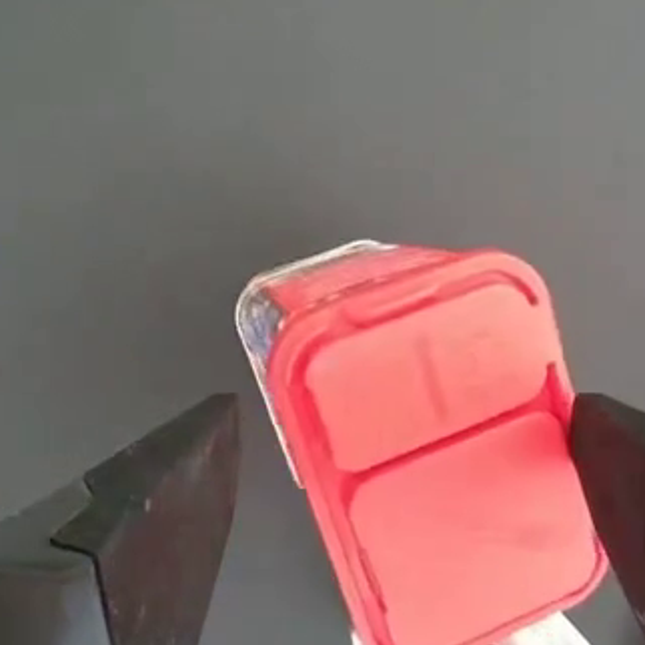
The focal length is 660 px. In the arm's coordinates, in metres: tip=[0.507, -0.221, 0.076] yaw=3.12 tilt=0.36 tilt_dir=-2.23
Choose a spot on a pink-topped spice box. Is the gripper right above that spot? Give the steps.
Pink-topped spice box: pixel (429, 445)
Going straight down, the gripper lands at: (404, 418)
Error right in the picture ≈ 0.002 m
Error up in the picture ≈ -0.003 m
Picture right, in the arm's axes = (cos(yaw), sin(yaw)) = (cos(3.12), sin(3.12)) = (-1.000, 0.022)
Picture up, in the arm's axes = (-sin(yaw), cos(yaw)) = (-0.022, -1.000)
Move = error right × picture right + error up × picture up = 0.002 × (-1.000, 0.022) + (-0.003) × (-0.022, -1.000) = (-0.002, 0.003) m
New position = tip + move = (0.507, -0.221) + (-0.002, 0.003) = (0.505, -0.218) m
Distance to move = √((-0.002)² + 0.003²) = 0.004 m
Lined up (within 0.02 m)? 0.004 < 0.02, so yes
